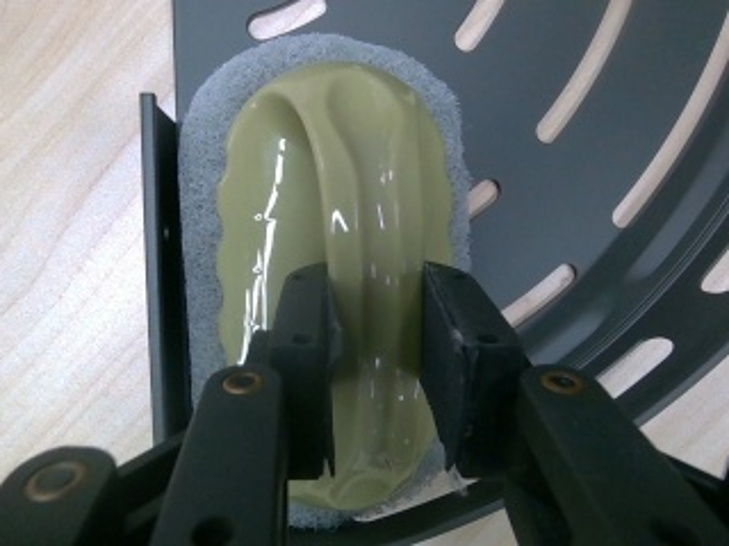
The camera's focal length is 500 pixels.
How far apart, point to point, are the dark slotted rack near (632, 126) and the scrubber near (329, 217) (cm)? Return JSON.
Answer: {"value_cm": 12.9}
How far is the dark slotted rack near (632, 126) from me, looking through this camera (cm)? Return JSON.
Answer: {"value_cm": 17.3}
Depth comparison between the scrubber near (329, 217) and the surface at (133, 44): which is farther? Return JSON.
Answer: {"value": "surface at (133, 44)"}
